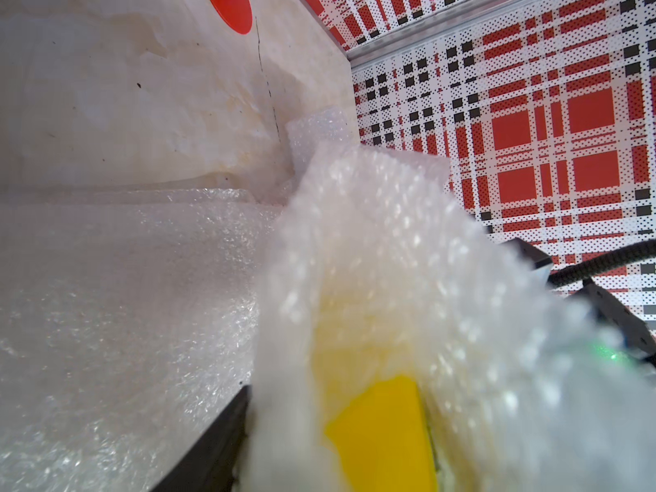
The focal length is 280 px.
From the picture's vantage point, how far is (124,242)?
0.19 m

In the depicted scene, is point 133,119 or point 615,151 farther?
point 615,151

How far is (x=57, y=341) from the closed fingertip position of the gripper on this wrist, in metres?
0.16

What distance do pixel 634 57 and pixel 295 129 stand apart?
672 mm

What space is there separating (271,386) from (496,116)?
715mm

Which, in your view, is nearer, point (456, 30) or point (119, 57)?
point (119, 57)

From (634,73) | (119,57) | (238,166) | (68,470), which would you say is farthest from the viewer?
(634,73)

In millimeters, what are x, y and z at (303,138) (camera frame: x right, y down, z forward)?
(-29, -122, 335)

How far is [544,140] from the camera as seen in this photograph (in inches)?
22.19

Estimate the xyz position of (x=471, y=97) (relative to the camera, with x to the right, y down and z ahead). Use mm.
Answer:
(329, -318, 613)

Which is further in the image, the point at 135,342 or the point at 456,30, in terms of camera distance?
the point at 456,30

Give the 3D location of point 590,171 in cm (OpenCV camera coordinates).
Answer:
(53.6, -14.2, 53.5)

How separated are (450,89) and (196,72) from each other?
58.4cm

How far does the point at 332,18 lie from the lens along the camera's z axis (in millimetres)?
574

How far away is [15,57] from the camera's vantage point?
0.512 feet

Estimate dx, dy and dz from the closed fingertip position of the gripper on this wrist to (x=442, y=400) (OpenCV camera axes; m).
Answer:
(0.040, 0.008, 0.012)

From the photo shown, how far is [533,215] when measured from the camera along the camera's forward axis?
58.7 centimetres

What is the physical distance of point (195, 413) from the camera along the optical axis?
225 mm

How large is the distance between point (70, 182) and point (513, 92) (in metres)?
0.74

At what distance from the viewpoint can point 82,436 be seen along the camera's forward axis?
163 millimetres

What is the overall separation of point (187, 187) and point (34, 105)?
0.309ft

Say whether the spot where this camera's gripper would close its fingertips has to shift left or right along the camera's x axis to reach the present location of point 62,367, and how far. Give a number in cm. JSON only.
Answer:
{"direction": "left", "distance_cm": 15.0}

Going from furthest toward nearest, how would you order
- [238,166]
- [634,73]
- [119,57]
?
[634,73], [238,166], [119,57]

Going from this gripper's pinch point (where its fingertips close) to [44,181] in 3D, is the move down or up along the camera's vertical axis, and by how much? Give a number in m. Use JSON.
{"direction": "up", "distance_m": 0.084}

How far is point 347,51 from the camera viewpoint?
68.0cm

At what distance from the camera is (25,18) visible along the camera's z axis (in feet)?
0.53

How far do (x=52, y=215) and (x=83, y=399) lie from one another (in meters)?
0.10
